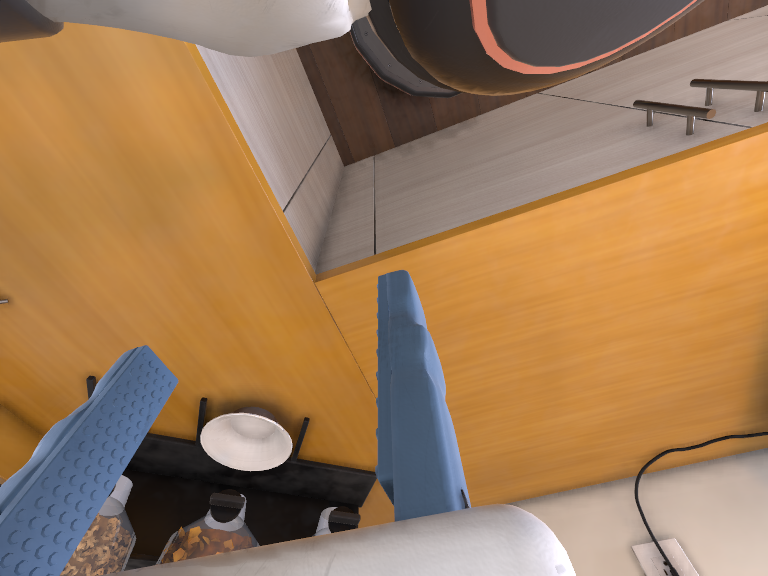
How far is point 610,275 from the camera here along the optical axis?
20.49 inches

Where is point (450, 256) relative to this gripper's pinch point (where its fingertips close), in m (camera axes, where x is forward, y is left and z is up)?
(0.362, -0.090, 0.047)

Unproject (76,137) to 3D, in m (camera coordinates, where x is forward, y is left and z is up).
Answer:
(0.410, 0.343, 0.168)

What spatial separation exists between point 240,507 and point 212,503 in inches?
1.56

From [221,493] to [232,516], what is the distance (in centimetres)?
3.9

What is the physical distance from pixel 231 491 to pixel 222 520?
0.041 m

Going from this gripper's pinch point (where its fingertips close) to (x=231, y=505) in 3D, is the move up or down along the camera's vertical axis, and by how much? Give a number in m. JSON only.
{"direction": "down", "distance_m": 0.311}

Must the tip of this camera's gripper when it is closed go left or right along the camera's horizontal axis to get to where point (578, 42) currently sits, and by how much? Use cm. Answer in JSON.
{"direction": "right", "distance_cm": 4.1}

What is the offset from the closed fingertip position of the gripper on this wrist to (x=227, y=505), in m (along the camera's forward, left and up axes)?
(0.396, 0.228, -0.311)

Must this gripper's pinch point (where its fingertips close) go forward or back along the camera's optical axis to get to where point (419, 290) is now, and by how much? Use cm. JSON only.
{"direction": "forward", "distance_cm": 38.8}

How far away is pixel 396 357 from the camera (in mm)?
92

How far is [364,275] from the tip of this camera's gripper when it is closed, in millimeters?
375

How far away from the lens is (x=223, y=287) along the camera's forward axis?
51.4 cm

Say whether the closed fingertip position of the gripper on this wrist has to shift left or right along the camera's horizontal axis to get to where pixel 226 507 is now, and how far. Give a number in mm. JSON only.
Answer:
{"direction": "left", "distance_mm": 230}

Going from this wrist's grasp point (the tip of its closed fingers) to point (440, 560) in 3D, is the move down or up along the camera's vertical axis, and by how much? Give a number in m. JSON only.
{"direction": "down", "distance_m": 0.029}

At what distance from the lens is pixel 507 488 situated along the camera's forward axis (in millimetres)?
789

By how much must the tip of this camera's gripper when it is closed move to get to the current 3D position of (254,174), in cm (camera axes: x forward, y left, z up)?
(29.9, 15.4, 13.9)

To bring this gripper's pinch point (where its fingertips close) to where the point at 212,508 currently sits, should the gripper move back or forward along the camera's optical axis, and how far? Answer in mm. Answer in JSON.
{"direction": "forward", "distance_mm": 393}

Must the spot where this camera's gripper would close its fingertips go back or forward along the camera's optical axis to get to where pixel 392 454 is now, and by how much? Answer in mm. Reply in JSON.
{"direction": "back", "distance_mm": 67}

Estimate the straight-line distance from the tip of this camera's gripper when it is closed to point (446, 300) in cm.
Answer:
40.9
